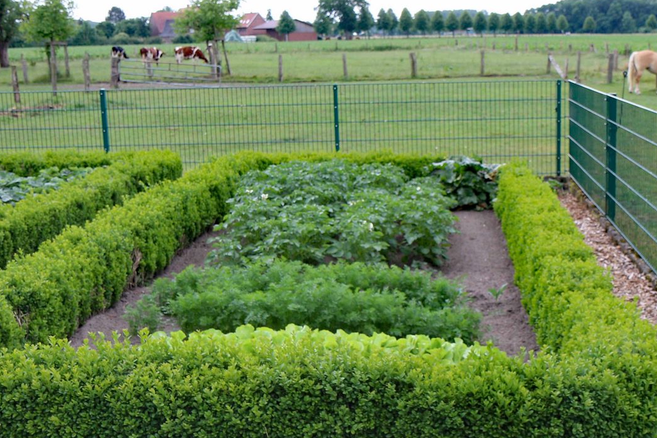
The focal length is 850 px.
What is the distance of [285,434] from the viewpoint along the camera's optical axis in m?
4.23

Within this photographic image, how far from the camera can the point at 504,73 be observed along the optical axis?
101 ft

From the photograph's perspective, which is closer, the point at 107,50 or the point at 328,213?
the point at 328,213

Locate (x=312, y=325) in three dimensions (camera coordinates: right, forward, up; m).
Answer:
(-0.12, 6.35, -0.80)

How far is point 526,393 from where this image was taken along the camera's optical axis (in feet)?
13.4

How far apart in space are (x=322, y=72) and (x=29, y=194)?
2638 centimetres

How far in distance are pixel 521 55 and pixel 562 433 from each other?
41009 millimetres

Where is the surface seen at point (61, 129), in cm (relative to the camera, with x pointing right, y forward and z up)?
(-509, 1632, 170)

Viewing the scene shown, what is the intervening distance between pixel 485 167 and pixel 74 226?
22.1 feet

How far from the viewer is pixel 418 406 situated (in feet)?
13.6

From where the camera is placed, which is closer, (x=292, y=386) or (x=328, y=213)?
(x=292, y=386)

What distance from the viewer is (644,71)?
109 ft

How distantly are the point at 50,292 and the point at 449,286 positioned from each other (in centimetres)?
322

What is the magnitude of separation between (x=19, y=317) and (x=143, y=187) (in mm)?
5048

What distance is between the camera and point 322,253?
8.28 metres

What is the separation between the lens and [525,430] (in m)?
4.12

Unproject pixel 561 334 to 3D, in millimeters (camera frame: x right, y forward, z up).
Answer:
(1525, 5544, -756)

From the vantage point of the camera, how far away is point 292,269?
7372 mm

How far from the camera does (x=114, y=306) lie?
26.4 ft

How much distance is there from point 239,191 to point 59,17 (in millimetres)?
24022

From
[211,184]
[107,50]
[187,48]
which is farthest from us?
[107,50]

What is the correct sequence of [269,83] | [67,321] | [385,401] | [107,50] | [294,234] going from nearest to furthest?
1. [385,401]
2. [67,321]
3. [294,234]
4. [269,83]
5. [107,50]

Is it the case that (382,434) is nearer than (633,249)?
Yes
